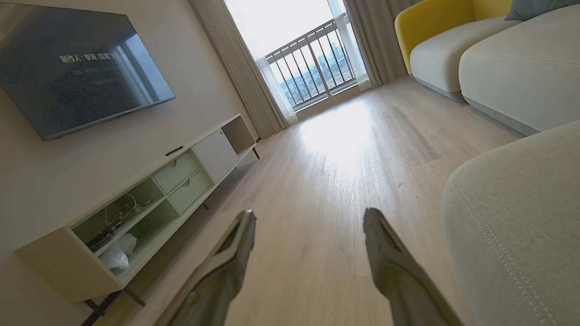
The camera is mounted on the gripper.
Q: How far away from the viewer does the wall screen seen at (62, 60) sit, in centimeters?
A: approx. 158.8 cm
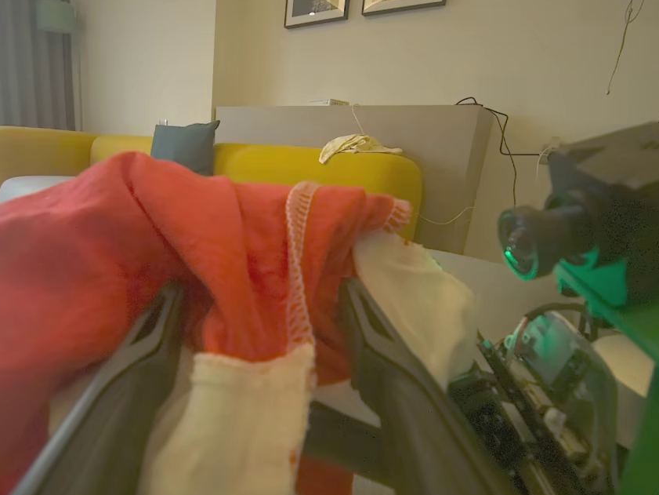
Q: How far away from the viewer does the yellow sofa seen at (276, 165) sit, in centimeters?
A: approx. 161.6 cm
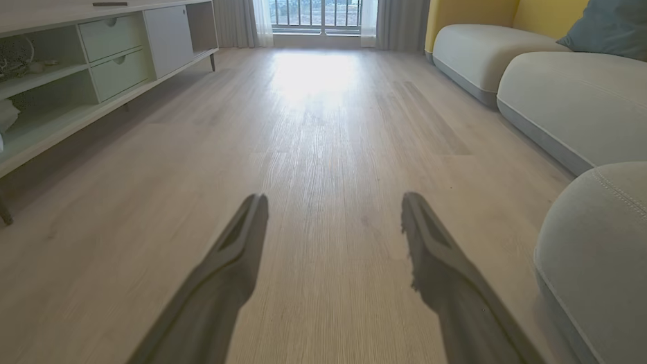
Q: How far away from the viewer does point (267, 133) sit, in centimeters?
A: approx. 147.5 cm
